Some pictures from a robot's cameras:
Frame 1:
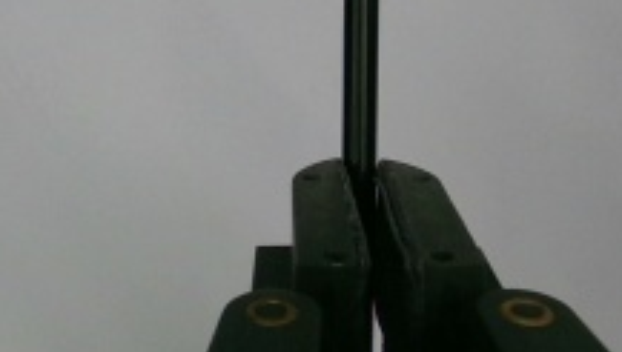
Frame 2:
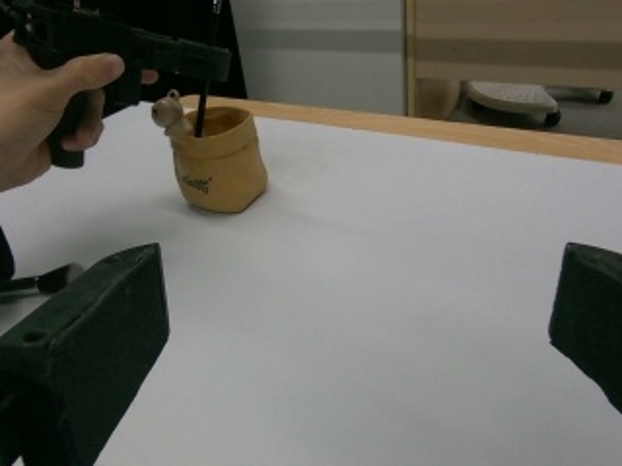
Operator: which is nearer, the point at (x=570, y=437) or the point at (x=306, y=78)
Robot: The nearer one is the point at (x=570, y=437).
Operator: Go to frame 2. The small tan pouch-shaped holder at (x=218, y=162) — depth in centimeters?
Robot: Approximately 35.7 centimeters.
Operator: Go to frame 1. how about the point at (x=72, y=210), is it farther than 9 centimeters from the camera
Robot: Yes
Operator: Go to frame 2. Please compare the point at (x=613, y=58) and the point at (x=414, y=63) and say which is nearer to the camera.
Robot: Going with the point at (x=613, y=58).
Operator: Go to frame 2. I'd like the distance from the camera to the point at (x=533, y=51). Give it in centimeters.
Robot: It's about 126.3 centimeters away.
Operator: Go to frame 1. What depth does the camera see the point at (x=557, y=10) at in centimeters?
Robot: It's about 22.4 centimeters away.
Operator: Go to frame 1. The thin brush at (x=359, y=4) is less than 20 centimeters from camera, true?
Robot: Yes
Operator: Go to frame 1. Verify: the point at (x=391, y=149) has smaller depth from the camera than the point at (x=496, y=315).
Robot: No
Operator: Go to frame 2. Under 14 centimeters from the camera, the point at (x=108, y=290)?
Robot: Yes
